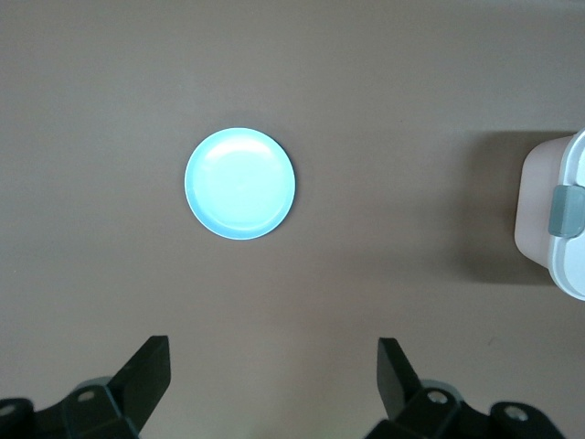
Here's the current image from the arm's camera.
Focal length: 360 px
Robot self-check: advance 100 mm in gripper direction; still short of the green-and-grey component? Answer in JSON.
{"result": true}
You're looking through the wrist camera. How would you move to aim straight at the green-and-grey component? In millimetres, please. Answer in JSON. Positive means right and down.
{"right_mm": 346, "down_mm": -55}
